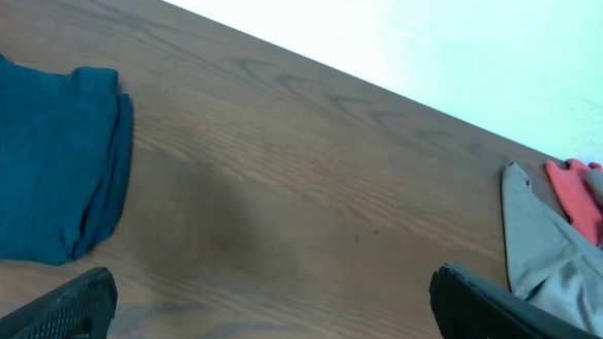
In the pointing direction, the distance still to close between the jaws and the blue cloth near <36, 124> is 301 mm.
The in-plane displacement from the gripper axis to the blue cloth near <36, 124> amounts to 280 mm to the left and 58 mm down.
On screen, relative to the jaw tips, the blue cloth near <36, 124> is higher.
